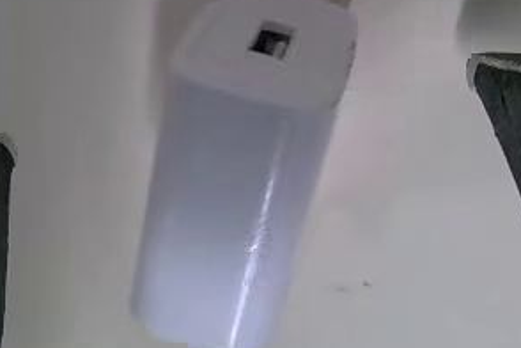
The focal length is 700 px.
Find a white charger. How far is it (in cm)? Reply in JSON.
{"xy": [245, 176], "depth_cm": 9.0}
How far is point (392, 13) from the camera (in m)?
0.11
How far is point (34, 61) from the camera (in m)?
0.14
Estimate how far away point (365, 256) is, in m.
0.12
